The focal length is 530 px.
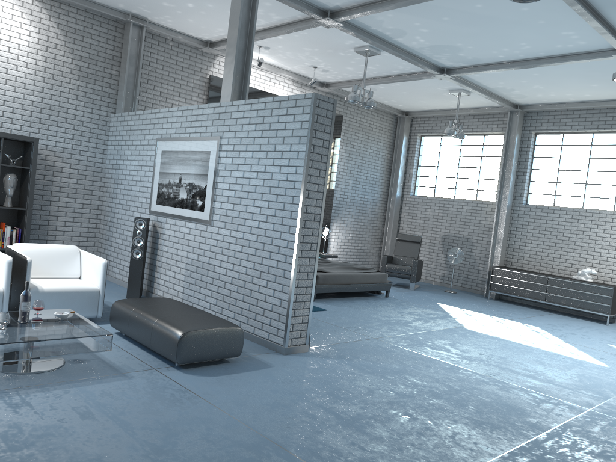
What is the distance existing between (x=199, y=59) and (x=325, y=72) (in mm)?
2381

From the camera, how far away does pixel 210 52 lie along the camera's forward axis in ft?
29.9

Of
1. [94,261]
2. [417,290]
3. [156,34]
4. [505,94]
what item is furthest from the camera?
[417,290]

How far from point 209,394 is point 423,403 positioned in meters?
1.66

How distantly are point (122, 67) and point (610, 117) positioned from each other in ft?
28.2

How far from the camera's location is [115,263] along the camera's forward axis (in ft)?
25.7

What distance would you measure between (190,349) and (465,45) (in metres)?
5.89

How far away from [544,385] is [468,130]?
7901mm

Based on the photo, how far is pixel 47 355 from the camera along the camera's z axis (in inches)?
147

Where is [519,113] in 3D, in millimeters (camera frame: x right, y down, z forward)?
(4279, -2368, 10796)

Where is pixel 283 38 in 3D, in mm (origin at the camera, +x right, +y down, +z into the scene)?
(-391, -3008, 8349)

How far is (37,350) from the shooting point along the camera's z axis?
3834 millimetres

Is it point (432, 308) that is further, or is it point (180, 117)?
point (432, 308)

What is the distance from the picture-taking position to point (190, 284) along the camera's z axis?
6.35 metres

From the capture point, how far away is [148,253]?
7125 millimetres

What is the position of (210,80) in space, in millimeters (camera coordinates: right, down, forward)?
(-1674, -2596, 9190)

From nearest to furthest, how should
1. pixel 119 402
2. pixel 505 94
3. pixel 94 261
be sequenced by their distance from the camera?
pixel 119 402 → pixel 94 261 → pixel 505 94

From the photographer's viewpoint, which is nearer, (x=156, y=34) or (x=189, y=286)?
(x=189, y=286)

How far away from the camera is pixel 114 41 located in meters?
8.13

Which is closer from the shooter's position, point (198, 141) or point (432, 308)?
point (198, 141)

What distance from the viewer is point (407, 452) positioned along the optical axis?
328 centimetres

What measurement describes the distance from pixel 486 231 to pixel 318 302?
5063 millimetres

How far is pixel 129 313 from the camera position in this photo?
4.87 metres
